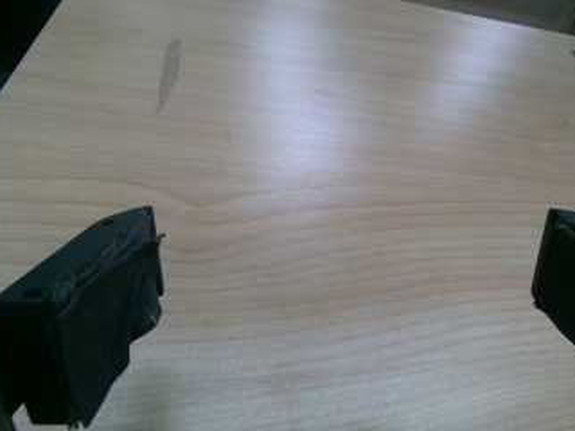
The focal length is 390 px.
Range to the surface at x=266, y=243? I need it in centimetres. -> 15.6 cm
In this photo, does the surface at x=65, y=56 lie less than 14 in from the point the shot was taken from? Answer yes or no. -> yes
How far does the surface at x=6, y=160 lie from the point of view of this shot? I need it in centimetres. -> 16.1 cm
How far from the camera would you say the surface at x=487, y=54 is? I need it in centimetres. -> 38.0 cm
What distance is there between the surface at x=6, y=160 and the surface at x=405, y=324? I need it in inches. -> 6.7 in
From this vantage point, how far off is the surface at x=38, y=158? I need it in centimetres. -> 16.6 cm
